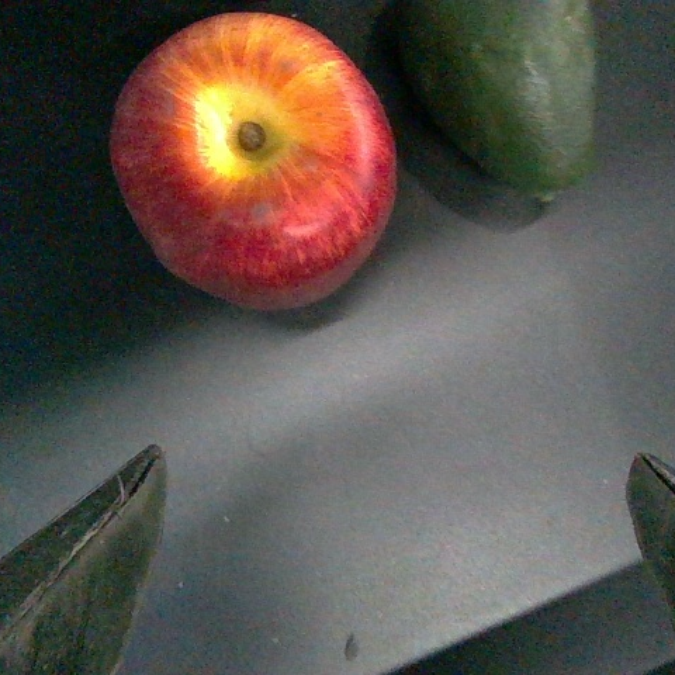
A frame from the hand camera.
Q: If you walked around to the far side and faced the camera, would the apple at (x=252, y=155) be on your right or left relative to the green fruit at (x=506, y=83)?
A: Right
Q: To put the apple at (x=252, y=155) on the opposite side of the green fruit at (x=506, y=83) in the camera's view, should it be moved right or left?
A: Right
